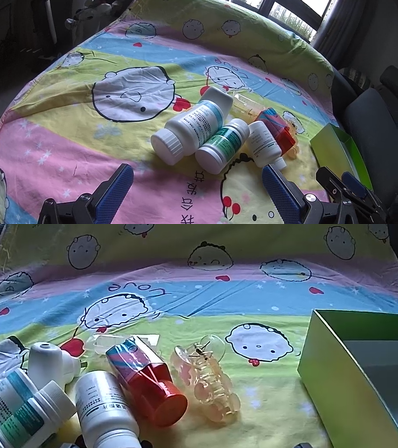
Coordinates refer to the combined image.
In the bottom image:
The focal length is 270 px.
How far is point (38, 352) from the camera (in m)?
0.239
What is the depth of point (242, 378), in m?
0.268
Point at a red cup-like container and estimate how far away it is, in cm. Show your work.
Location: (150, 383)
Endpoints: (129, 394), (169, 370)
Apparent span = √((169 - 129)² + (394 - 370)²) = 47 px
Actual span ≈ 3.8 cm
Distance = focal length × actual span / apparent span = 270 × 3.8 / 47 = 21.8 cm
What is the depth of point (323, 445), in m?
0.201
